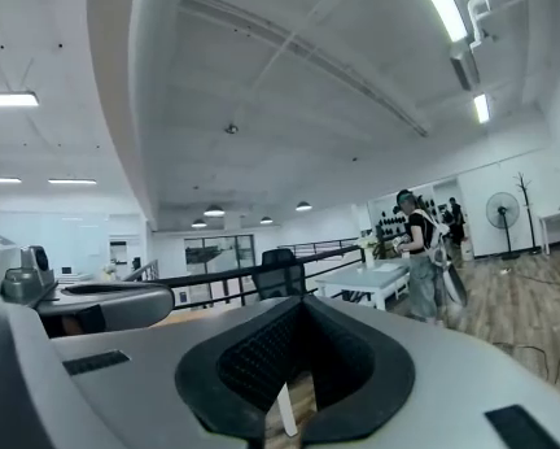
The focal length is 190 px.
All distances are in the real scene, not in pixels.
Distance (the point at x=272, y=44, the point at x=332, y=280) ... 8.9 ft
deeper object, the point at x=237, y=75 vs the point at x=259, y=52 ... the point at x=237, y=75
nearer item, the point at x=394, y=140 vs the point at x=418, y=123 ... the point at x=418, y=123
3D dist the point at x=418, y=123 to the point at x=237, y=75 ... 12.8 ft
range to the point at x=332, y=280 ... 6.7 ft
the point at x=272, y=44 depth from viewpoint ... 5.6 ft
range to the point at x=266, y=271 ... 6.0 ft
